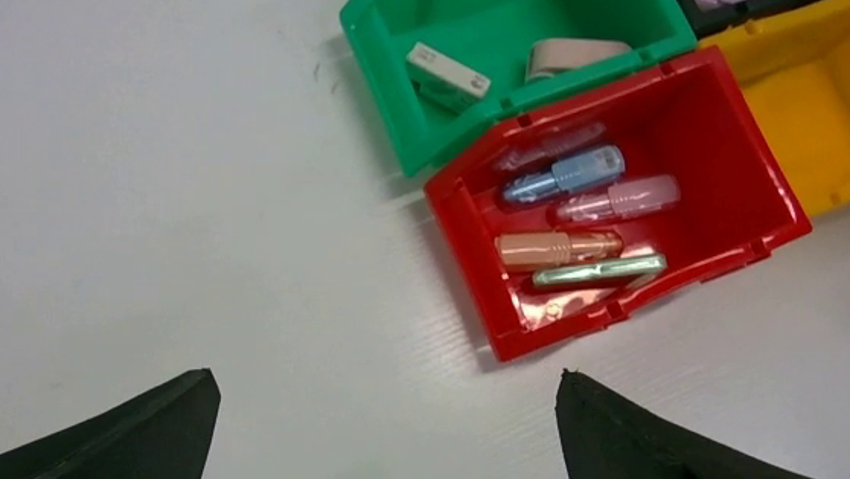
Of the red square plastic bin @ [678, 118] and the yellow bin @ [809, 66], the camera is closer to the red square plastic bin.
